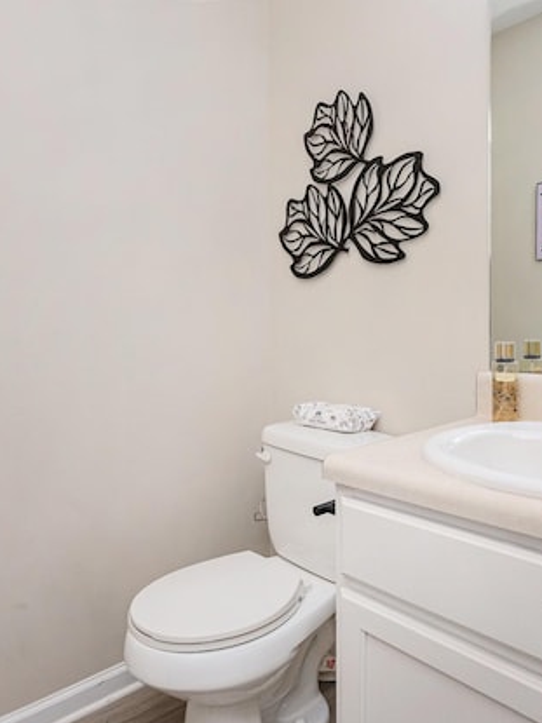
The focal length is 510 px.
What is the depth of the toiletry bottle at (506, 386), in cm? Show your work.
Edge pixels: (504, 341), (505, 421)
True span ~ 18.7 cm
Apparent span = sqrt((505 - 504)**2 + (421 - 341)**2) = 80 px
Depth = focal length * true span / apparent span = 510 * 18.7 / 80 = 119.2 cm
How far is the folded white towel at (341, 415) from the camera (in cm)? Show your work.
Edge pixels: (292, 413), (378, 422)
True span ~ 25.1 cm
Apparent span = sqrt((378 - 292)**2 + (422 - 413)**2) = 86 px
Depth = focal length * true span / apparent span = 510 * 25.1 / 86 = 148.8 cm
